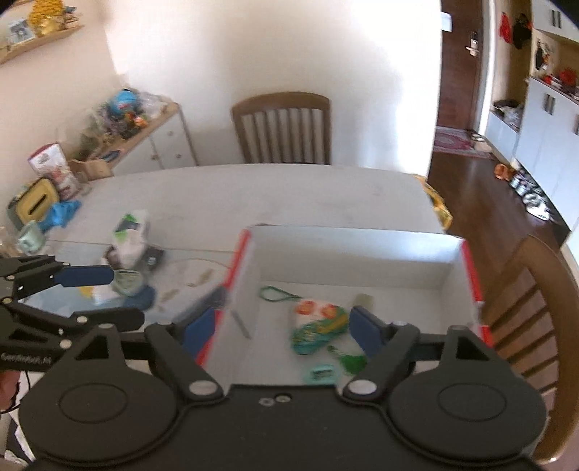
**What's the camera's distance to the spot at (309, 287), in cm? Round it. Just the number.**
39

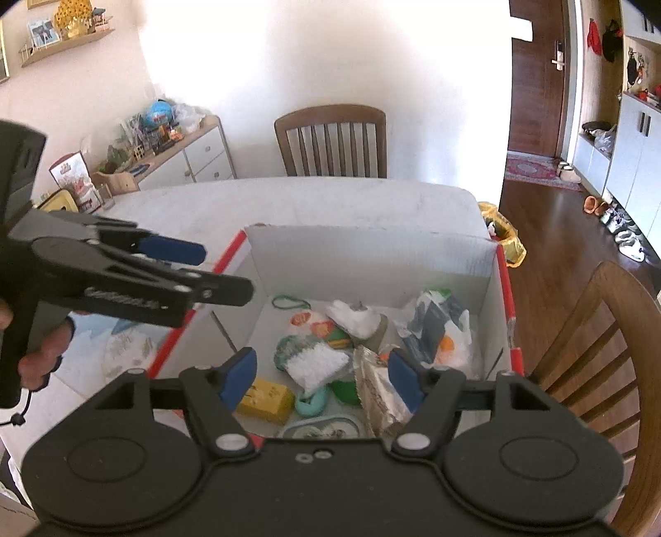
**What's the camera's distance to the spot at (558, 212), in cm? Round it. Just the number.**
166

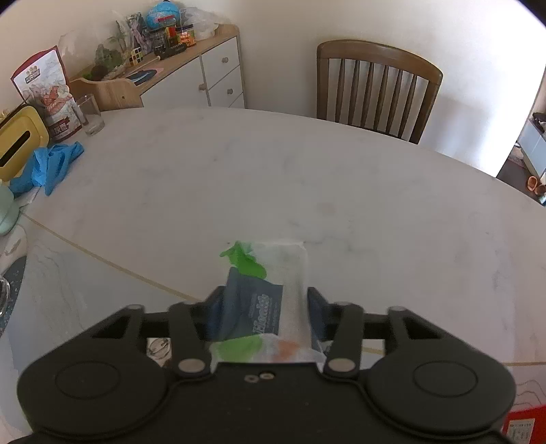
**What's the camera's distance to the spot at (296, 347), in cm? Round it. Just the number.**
11

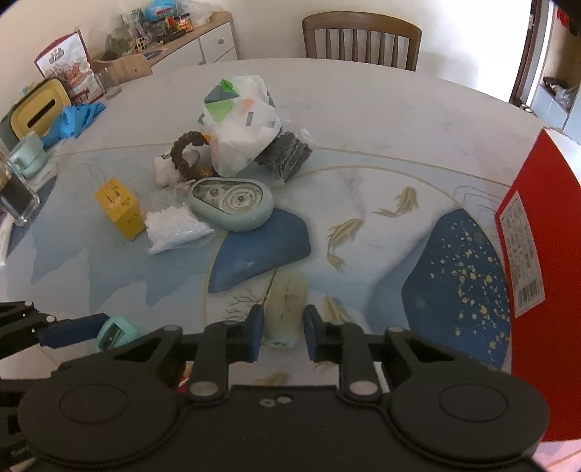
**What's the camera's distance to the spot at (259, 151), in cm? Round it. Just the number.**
22

